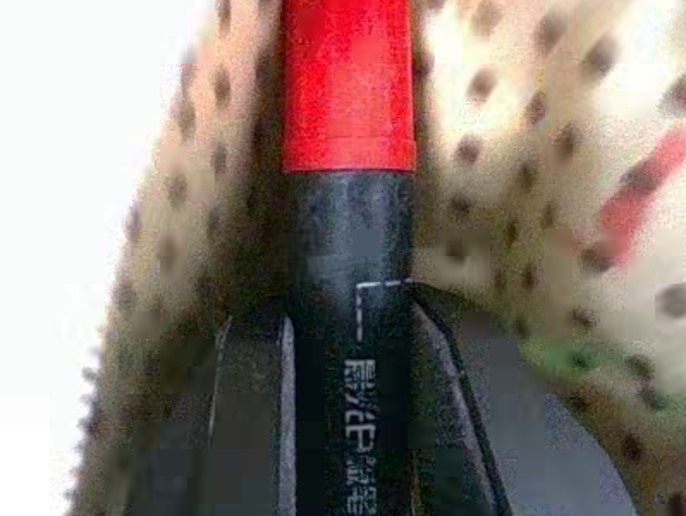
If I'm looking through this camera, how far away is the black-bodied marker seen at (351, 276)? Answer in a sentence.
The picture puts the black-bodied marker seen at (351, 276) at a depth of 87 mm.
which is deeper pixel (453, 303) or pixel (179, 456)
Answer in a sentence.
Between pixel (453, 303) and pixel (179, 456), the object deeper in the scene is pixel (453, 303).
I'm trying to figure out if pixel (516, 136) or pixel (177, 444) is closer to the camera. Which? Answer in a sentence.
Between pixel (516, 136) and pixel (177, 444), the lens is nearest to pixel (177, 444).
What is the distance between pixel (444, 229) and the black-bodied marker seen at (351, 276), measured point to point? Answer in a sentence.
The estimated distance from the black-bodied marker seen at (351, 276) to pixel (444, 229) is 28 mm.
